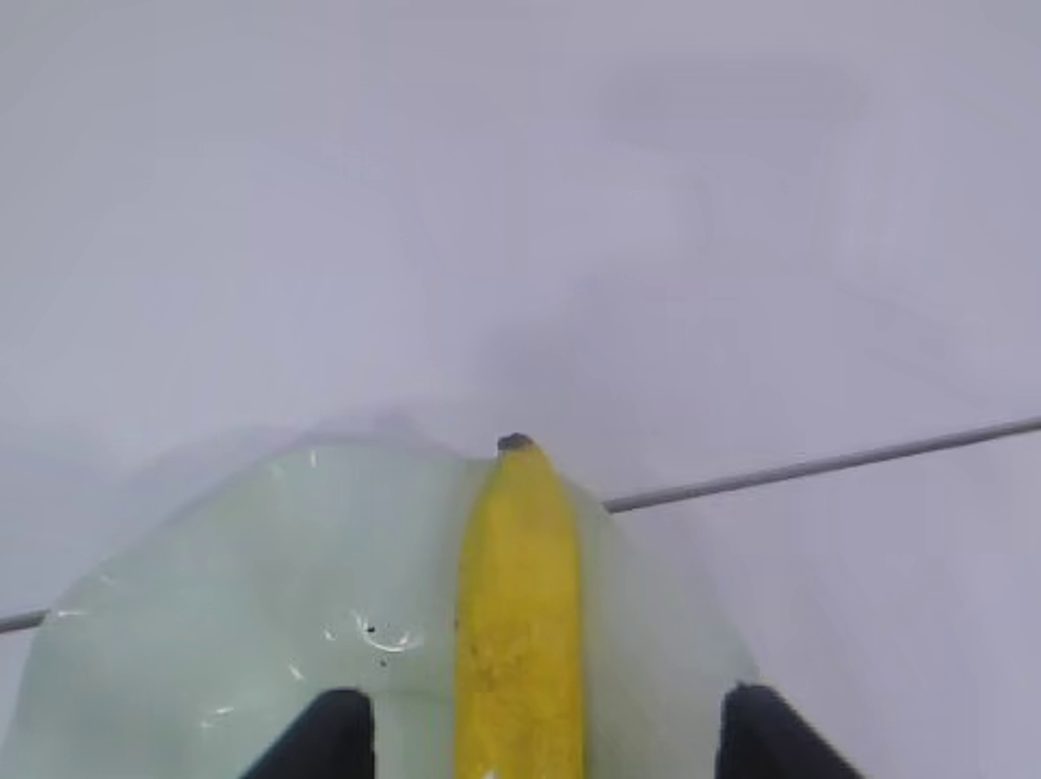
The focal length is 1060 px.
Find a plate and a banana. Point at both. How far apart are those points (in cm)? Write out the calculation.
Plate: pixel (185, 734), depth: about 31.7 cm
Banana: pixel (531, 734), depth: about 29.8 cm
Difference across the image: about 10.3 cm
Depth difference = 31.7 - 29.8 = 1.9 cm
Distance = sqrt(difference across the image^2 + depth difference^2) = sqrt(10.3^2 + 1.9^2) = 10.5 cm
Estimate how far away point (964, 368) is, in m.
0.41
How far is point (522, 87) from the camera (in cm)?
43.2
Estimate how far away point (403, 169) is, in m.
0.41
